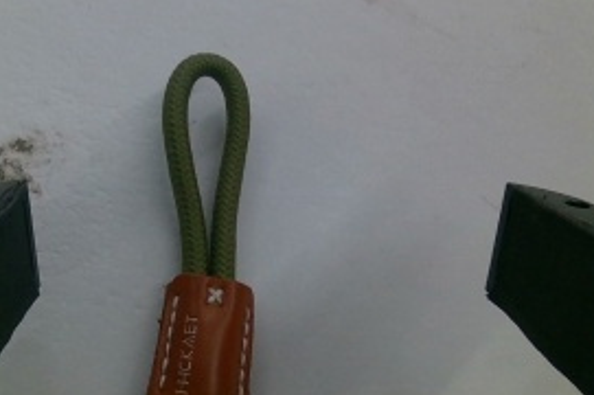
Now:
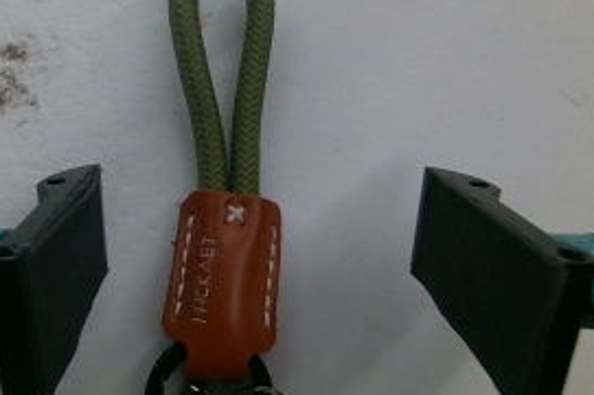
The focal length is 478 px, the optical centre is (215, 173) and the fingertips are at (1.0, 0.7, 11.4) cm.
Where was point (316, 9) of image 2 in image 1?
[285, 122]
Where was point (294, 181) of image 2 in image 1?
[266, 267]
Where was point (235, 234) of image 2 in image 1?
[214, 313]
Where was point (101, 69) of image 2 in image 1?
[99, 163]
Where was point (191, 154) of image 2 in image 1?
[177, 242]
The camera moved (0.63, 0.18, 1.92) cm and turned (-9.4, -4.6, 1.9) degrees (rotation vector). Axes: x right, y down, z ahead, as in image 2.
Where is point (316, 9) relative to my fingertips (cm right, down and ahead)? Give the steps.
In image 1: (285, 122)
Lens distortion: small
Without the rotation = (285, 122) rotated by (9.4, 4.6, -1.9) degrees = (325, 36)
Disparity in y = 36 - 9 = 27 px
Pixels from centre = 36 - 173 = -137 px
Depth = (focal length * move down - pixels from centre * move ahead) / disparity = (478 * 0.18 - (-137) * 1.92) / 27 = (86.04 - (-263.04)) / 27 = 349.08 / 27 = 12.9 cm
Right of the camera = (x - centre x) * depth / focal length = (316 - 215) * 12.9 / 478 = 2.7 cm
Down from the camera = (y - centre y) * depth / focal length = (9 - 173) * 12.9 / 478 = -4.4 cm
Offset = (right, down, depth) - fingertips = (2.7, -4.4, 12.9) - (1.0, 0.7, 11.4) = (1.7, -5.1, 1.5) cm
Between the fingers? no
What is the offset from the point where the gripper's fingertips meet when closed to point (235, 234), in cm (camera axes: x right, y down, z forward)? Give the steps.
In image 1: (214, 313)
Lens distortion: small
Without the rotation = (214, 313) rotated by (9.4, 4.6, -1.9) degrees = (255, 231)
Disparity in x = 255 - 235 = 20 px
Pixels from centre = 255 - 215 = 40 px
Depth = (focal length * move right - pixels from centre * move ahead) / disparity = (478 * 0.63 - 40 * 1.92) / 20 = (301.14 - 76.8) / 20 = 224.34 / 20 = 11.2 cm
Right of the camera = (x - centre x) * depth / focal length = (235 - 215) * 11.2 / 478 = 0.5 cm
Down from the camera = (y - centre y) * depth / focal length = (234 - 173) * 11.2 / 478 = 1.4 cm
Offset = (right, down, depth) - fingertips = (0.5, 1.4, 11.2) - (1.0, 0.7, 11.4) = (-0.5, 0.7, -0.2) cm
Between the fingers? yes
